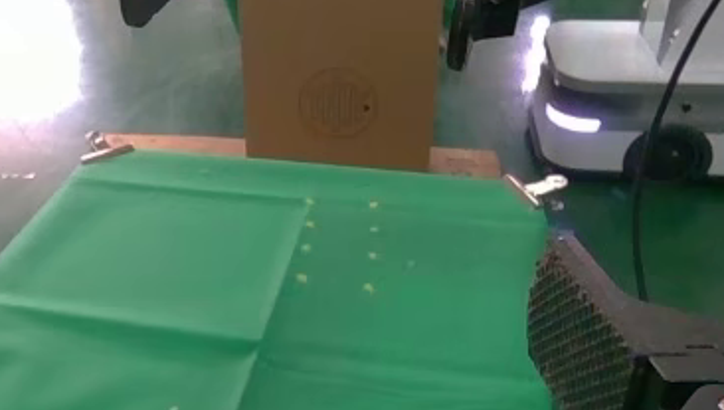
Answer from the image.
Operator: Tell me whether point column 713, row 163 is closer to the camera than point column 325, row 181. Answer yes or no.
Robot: no
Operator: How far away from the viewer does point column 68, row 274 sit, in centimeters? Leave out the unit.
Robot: 90.2
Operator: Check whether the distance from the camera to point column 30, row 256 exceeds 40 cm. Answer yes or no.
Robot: yes
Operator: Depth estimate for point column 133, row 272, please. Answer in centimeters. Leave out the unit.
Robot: 92.4
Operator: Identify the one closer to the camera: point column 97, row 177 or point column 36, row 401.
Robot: point column 36, row 401
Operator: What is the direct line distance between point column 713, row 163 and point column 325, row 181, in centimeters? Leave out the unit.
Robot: 162.8
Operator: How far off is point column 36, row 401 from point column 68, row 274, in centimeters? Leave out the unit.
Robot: 19.2
